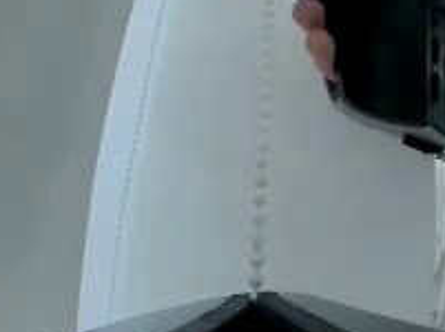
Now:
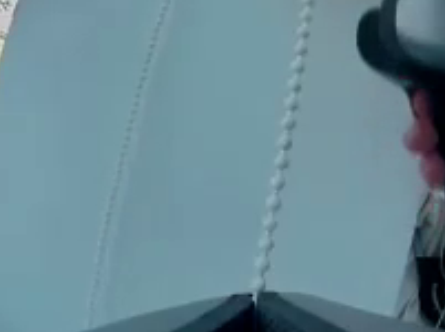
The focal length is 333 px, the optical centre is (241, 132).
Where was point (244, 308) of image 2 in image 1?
on the gripper
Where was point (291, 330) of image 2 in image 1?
on the gripper
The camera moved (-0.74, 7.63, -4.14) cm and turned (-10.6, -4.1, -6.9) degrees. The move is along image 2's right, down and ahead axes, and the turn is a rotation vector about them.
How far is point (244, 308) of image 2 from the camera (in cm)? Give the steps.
Same point in image 1: it moves with the camera, so can't triangulate
Depth ≈ 9.4 cm
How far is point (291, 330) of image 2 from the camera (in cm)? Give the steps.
Same point in image 1: it moves with the camera, so can't triangulate
Depth ≈ 8.1 cm
